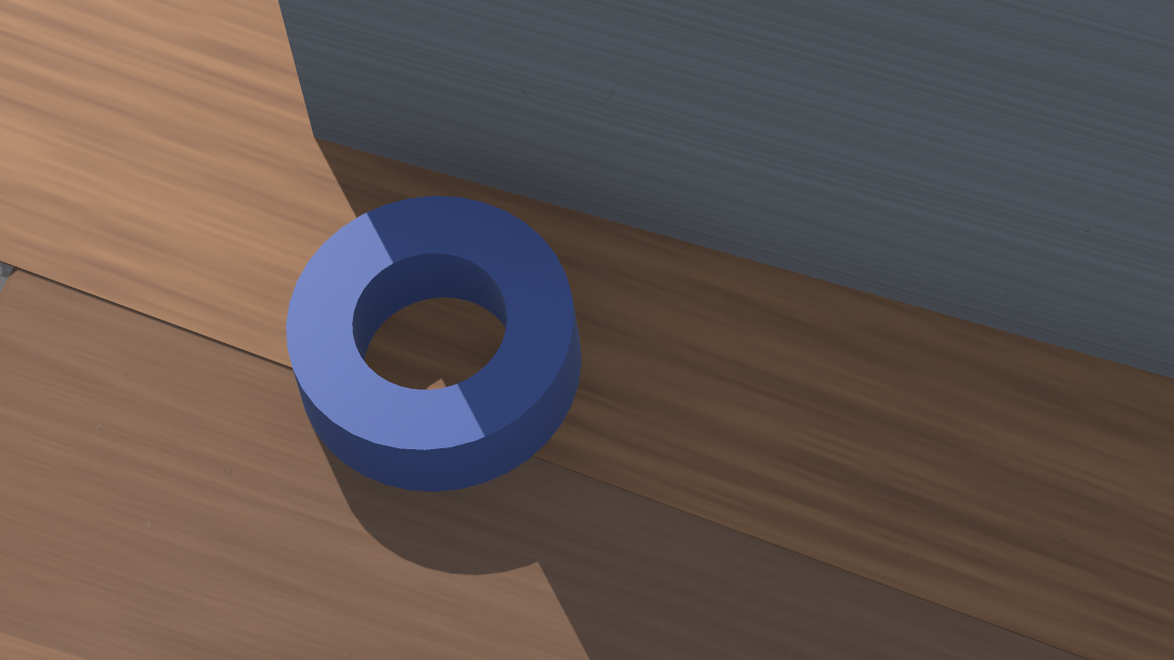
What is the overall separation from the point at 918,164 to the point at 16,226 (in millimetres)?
204

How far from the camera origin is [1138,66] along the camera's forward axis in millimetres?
848

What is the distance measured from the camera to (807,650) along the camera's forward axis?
92.6 centimetres

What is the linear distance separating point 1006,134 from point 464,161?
5.52 inches

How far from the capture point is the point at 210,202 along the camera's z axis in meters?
0.99

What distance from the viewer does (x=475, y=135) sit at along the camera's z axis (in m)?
0.96

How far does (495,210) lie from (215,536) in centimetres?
8.9

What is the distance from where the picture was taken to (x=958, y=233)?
92.7cm

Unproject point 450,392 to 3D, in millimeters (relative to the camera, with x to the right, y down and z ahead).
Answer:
(-28, 13, 939)

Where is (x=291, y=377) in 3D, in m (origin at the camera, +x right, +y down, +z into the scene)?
(-0.062, 0.010, 0.966)

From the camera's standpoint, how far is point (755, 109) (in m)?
0.91

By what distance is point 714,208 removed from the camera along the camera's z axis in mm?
955

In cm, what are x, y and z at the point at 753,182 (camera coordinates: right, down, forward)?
(3.4, -3.0, 94.0)

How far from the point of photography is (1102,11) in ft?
2.74

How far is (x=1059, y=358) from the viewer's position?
0.95m

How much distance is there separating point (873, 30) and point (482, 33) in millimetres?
93

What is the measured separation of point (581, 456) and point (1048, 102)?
138mm

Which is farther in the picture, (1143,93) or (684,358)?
(684,358)

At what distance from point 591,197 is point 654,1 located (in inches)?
3.49
